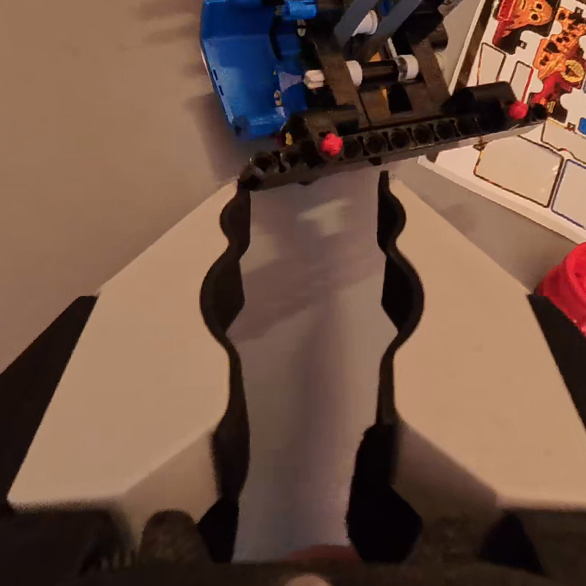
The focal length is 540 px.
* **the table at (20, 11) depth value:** 7.2 inches.
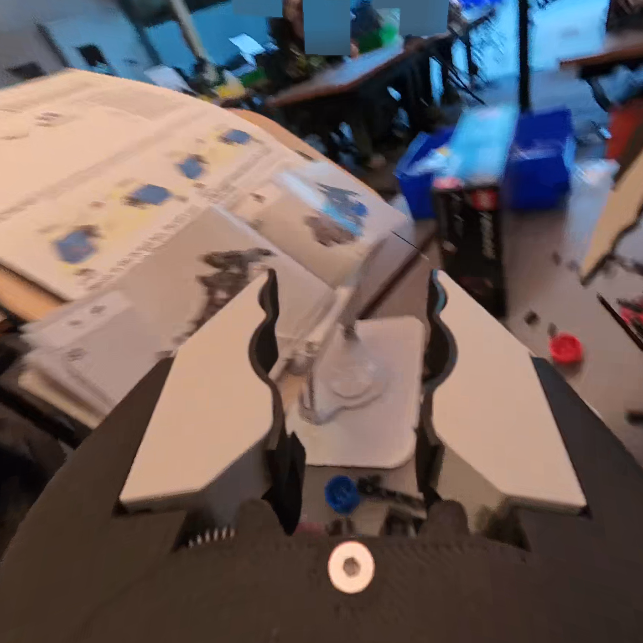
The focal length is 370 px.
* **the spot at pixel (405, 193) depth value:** 27.1 inches.
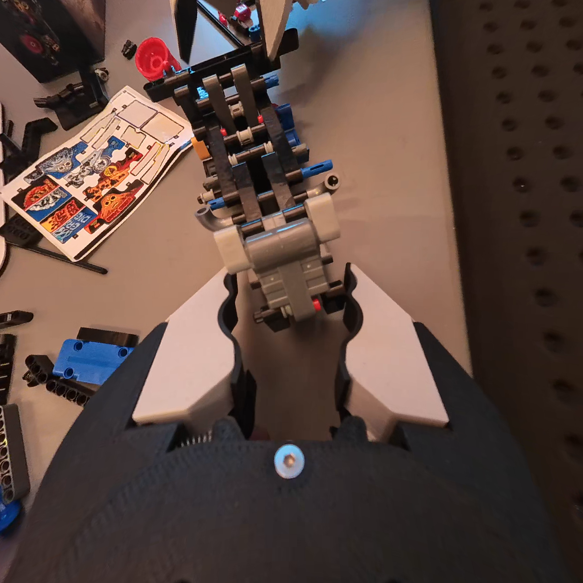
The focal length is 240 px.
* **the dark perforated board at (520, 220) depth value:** 5.2 inches.
